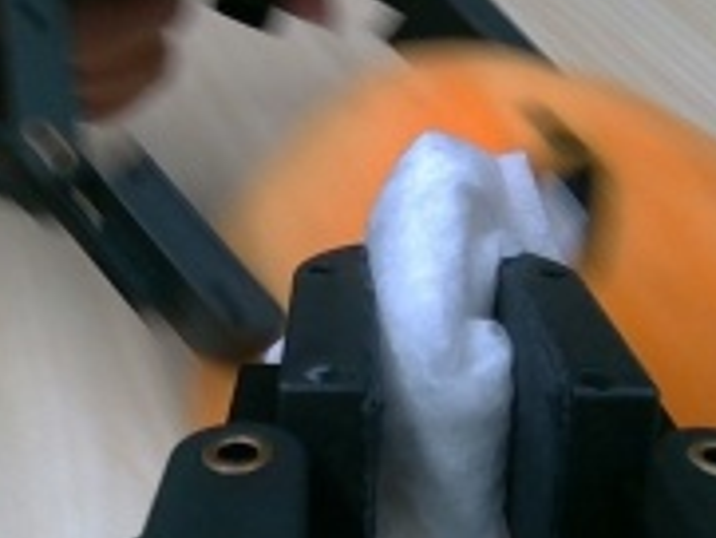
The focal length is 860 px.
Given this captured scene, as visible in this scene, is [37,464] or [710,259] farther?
[37,464]

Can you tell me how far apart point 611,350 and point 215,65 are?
10.94 inches

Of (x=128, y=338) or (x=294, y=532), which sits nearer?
(x=294, y=532)

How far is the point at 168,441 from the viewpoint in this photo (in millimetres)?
221

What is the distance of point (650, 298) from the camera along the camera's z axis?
0.352 feet

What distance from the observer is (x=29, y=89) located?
0.133m

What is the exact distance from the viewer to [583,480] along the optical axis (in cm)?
7.3

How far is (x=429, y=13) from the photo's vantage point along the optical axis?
0.170 meters

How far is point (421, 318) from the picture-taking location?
3.42 inches

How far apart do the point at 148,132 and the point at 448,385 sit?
242mm

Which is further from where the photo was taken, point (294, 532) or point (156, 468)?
point (156, 468)

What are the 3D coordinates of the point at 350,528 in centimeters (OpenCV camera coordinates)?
(-0.1, 2.2, 7.4)

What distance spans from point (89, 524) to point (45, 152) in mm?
112

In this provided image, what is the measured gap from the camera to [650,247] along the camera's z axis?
10.9 centimetres

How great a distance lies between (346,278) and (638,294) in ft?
0.133

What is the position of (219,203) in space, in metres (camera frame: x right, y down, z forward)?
(-0.045, -0.021, 0.278)

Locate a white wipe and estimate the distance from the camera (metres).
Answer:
(456, 314), 0.089 metres

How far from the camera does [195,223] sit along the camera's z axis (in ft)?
0.432
